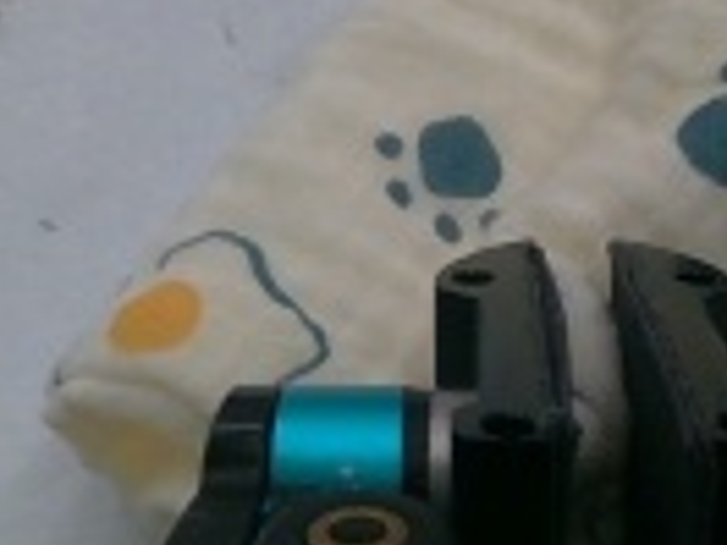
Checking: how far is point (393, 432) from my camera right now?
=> ~8.4 centimetres
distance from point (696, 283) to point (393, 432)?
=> ~3.1 centimetres
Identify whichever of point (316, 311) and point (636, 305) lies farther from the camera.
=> point (316, 311)
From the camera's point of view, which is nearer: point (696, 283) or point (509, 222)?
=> point (696, 283)
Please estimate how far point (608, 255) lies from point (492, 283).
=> ~1.6 centimetres
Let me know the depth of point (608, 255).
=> ~11.1 centimetres
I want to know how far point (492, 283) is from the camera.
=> ~10.0 centimetres
